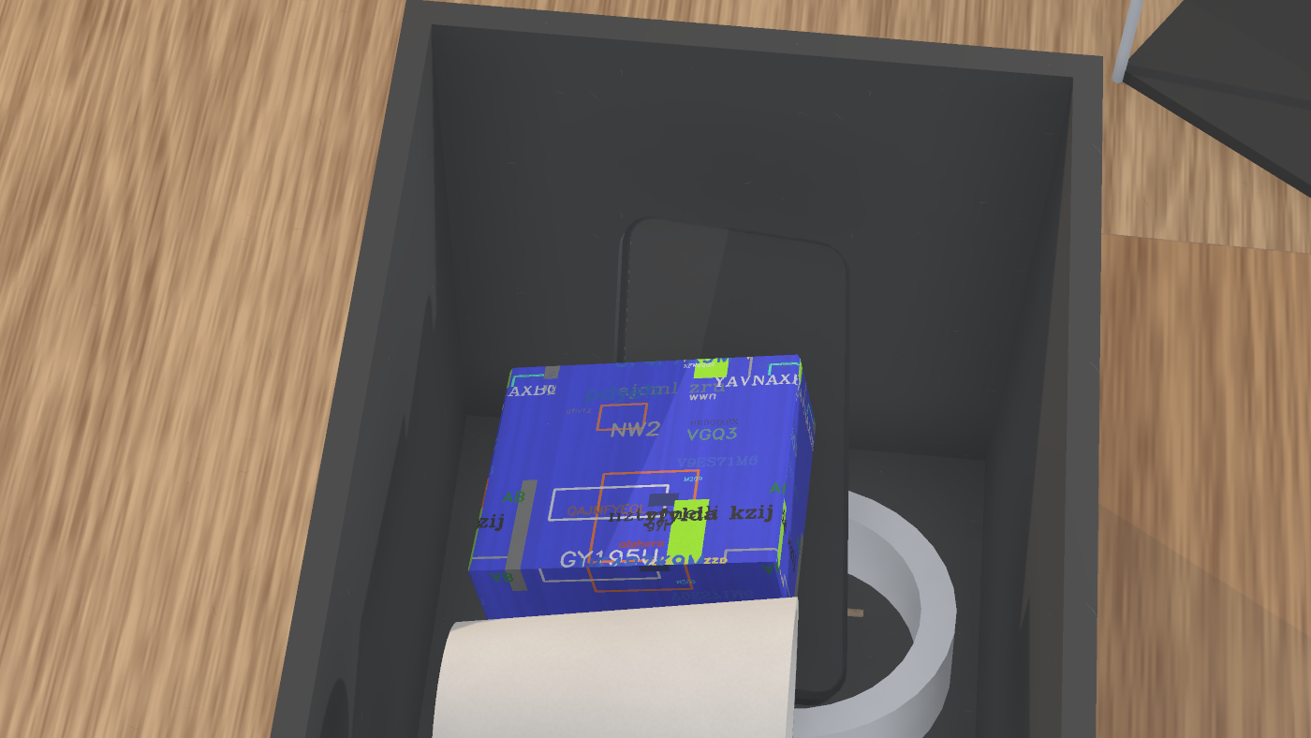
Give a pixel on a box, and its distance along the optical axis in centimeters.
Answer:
(645, 486), 74.5 centimeters

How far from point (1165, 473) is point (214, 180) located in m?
1.217

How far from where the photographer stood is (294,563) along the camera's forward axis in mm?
1881

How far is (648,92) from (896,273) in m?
0.115

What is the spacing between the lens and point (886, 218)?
84.1cm

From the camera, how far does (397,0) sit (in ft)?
7.037

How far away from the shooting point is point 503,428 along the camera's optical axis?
770 mm

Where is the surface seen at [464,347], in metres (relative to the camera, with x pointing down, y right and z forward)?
(-0.007, -0.065, 0.928)

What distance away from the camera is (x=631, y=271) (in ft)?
2.611

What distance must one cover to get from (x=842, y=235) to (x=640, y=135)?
7.7 centimetres

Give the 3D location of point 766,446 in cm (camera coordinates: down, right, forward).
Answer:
(2.1, 3.0, 74.6)

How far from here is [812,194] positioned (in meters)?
0.834

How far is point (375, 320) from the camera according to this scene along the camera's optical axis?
2.389 feet

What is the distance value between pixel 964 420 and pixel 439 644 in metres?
0.195

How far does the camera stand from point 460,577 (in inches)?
36.69

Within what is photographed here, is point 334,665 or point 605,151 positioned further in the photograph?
point 605,151

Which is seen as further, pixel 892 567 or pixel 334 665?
pixel 892 567
